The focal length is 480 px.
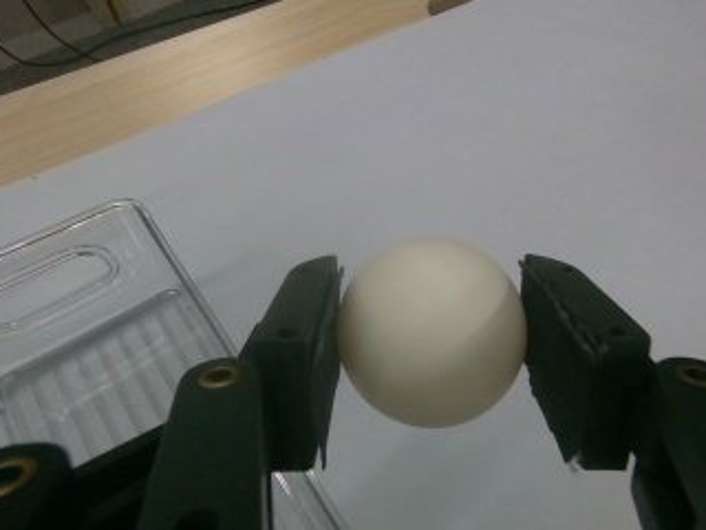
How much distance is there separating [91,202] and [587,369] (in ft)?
0.930

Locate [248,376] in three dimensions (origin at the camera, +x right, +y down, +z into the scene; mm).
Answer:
(-15, 16, 70)

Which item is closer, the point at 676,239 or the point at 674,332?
the point at 674,332

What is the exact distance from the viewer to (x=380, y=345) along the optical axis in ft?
0.279

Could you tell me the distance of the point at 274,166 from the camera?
0.981 feet

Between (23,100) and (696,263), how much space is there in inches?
17.89

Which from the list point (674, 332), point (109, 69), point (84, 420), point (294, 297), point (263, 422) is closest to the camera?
point (263, 422)

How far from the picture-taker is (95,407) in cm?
22.6

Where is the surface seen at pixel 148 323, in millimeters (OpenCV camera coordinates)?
(-102, 29, 246)

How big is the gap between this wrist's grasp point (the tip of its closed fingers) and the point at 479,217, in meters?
0.191

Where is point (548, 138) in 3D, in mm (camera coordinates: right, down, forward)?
(137, -89, 325)

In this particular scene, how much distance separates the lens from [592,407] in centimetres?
6.9

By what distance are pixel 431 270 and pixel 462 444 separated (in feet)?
0.556

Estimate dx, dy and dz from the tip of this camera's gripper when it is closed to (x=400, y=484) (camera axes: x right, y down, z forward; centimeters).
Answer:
(0.5, 9.3, 10.4)

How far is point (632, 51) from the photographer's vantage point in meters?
0.377

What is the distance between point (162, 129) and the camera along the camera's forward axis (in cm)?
30.9

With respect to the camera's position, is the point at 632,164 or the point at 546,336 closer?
the point at 546,336

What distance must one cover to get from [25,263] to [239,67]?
0.234 metres

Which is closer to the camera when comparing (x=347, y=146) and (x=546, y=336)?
(x=546, y=336)

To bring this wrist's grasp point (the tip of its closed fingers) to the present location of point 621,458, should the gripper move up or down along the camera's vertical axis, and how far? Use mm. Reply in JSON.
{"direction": "down", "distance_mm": 23}

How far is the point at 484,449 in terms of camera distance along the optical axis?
22.6 centimetres

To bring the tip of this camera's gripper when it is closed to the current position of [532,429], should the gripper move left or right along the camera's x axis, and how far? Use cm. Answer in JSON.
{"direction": "right", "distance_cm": 7.2}

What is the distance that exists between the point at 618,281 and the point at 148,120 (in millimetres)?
321

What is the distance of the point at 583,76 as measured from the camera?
359mm

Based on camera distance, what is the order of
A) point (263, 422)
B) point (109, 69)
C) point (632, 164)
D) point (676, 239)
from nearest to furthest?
point (263, 422) < point (676, 239) < point (632, 164) < point (109, 69)

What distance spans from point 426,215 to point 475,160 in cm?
5.8

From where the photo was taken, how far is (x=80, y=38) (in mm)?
1228
